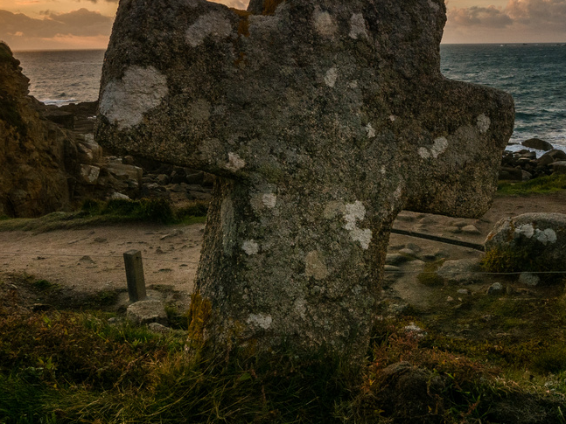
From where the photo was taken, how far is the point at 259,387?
2544 millimetres

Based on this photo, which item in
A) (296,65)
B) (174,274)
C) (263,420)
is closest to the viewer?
(263,420)

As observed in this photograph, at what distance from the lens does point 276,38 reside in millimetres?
2797

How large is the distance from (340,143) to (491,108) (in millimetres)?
1161

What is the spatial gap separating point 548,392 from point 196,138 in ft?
8.83

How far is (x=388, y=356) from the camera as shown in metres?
3.15

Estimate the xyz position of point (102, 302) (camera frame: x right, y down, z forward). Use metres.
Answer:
(-2.27, 1.14, 7.21)

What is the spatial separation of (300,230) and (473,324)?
4.38 meters

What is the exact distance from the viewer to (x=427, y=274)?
8.13 m

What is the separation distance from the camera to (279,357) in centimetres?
277

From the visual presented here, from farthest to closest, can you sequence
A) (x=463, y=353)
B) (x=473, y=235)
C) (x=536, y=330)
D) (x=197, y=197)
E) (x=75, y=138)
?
(x=75, y=138), (x=197, y=197), (x=473, y=235), (x=536, y=330), (x=463, y=353)

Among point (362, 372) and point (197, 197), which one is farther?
point (197, 197)

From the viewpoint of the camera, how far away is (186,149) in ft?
8.99

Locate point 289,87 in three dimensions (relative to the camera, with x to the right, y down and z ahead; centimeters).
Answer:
(5, -68, 282)

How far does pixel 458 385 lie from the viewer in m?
2.93

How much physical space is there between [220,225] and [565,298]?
216 inches

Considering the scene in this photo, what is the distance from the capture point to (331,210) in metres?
2.91

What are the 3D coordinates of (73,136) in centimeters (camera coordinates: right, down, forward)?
(-854, -323, 2295)

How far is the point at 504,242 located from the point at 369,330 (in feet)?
19.5

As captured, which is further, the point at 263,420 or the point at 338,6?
the point at 338,6

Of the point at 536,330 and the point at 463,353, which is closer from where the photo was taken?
the point at 463,353

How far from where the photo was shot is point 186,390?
2.43 metres

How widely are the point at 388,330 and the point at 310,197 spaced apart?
1770 mm
